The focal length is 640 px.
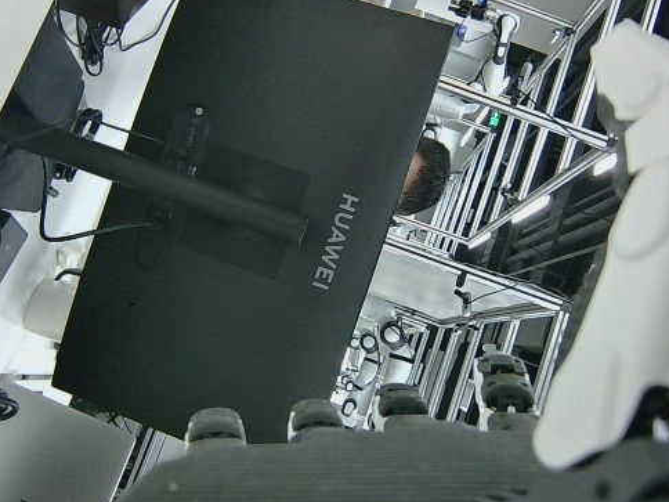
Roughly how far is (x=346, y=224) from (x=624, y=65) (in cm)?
55.6

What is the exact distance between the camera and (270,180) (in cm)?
69.6

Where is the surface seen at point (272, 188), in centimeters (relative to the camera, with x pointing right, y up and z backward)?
(-6.6, 6.7, -69.5)

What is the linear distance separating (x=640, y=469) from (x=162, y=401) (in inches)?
26.47

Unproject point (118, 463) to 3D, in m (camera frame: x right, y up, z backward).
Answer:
(-0.253, -0.249, -0.760)

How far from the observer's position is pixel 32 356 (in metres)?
0.893

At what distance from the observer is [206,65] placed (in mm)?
713

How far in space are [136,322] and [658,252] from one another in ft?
2.217

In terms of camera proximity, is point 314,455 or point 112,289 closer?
point 314,455

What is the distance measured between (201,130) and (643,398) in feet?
2.182

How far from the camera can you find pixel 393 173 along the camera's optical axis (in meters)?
0.680

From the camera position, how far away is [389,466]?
4.47 inches

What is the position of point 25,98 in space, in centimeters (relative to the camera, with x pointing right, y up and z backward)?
(-29.8, 14.7, -62.7)

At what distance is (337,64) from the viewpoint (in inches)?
27.15

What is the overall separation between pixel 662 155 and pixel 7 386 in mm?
851

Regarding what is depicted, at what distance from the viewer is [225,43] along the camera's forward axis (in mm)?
711

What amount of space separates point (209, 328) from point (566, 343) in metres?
0.606

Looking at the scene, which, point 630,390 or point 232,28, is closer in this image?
point 630,390

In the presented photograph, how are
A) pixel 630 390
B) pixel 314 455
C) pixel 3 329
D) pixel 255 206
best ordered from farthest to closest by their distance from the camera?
pixel 3 329
pixel 255 206
pixel 314 455
pixel 630 390

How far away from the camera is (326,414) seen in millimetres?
196

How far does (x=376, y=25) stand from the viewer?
68.5 cm

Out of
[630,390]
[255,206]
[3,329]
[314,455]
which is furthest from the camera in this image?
[3,329]
